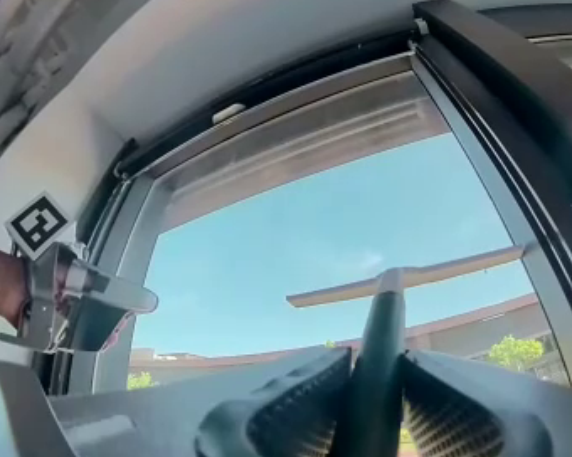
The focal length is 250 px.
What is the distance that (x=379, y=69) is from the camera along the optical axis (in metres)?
0.45

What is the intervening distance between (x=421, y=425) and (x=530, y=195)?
176 millimetres

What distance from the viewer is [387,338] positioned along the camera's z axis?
105mm

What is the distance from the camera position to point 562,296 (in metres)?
0.10

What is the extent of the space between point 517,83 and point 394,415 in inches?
11.22

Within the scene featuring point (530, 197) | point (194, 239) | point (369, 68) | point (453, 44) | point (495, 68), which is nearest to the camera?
point (530, 197)

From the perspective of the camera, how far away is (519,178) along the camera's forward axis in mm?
143

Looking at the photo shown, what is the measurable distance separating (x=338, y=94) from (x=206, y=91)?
1.098 feet

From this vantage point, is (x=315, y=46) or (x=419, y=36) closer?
(x=419, y=36)

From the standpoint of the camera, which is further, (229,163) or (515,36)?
(229,163)

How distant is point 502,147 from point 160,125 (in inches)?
31.56

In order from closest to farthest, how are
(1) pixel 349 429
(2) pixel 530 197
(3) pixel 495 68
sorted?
(1) pixel 349 429 < (2) pixel 530 197 < (3) pixel 495 68

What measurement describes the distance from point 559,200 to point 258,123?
1.920ft

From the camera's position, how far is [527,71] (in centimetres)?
15.1

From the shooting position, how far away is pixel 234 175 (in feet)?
2.02

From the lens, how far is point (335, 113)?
0.52 meters

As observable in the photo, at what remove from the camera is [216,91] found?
2.046ft

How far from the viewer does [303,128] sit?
0.55m

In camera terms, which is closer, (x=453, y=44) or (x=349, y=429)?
(x=349, y=429)

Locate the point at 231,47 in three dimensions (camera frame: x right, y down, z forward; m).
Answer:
(-0.145, -0.397, 0.533)

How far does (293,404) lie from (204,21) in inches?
26.52

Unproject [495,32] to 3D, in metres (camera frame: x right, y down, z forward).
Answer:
(0.247, -0.269, 0.210)

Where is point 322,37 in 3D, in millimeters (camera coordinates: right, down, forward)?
(51, -413, 487)
